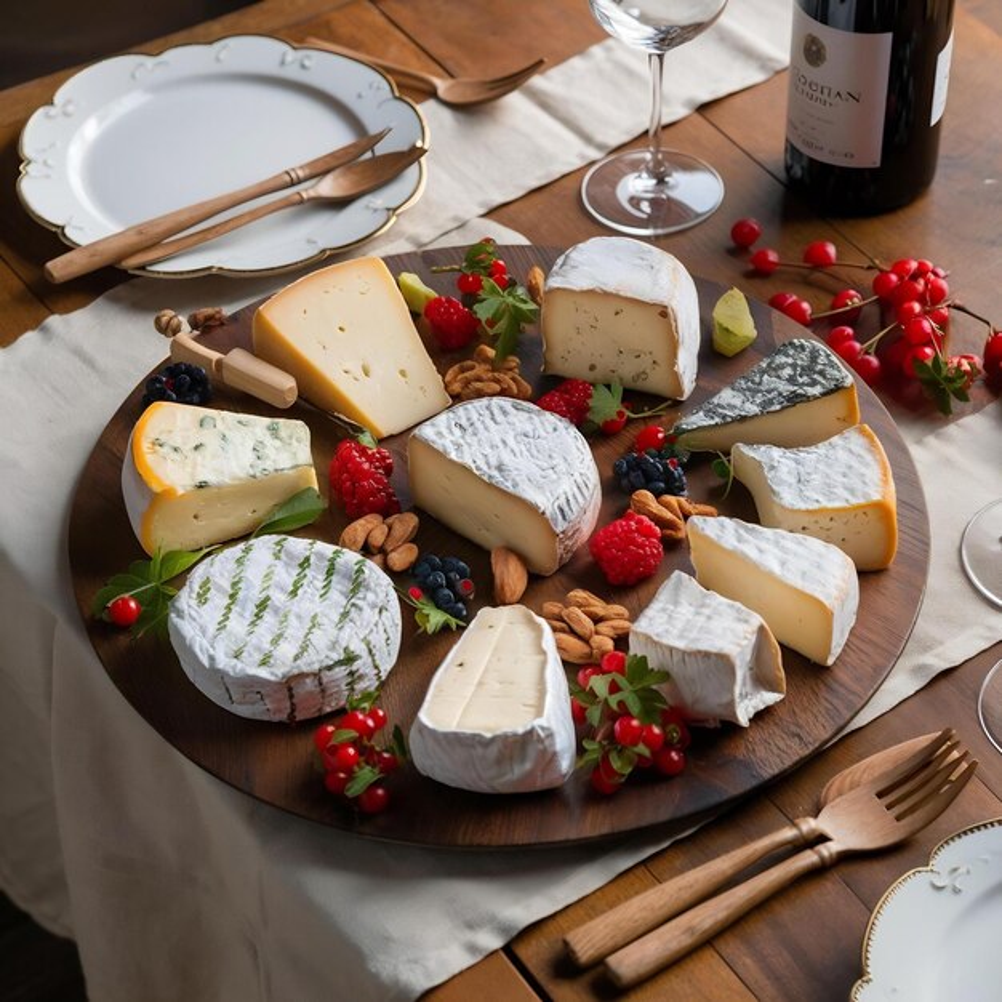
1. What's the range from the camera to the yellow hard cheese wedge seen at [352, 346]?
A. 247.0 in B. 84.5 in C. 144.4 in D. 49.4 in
D
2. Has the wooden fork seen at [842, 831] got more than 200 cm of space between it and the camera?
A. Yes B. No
B
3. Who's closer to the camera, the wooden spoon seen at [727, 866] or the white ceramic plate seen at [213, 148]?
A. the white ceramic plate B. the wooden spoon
B
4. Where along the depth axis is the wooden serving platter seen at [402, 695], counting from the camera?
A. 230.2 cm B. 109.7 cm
B
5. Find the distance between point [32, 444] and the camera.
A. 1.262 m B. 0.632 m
A
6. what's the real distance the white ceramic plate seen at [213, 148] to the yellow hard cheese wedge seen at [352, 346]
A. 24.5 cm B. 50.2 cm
A
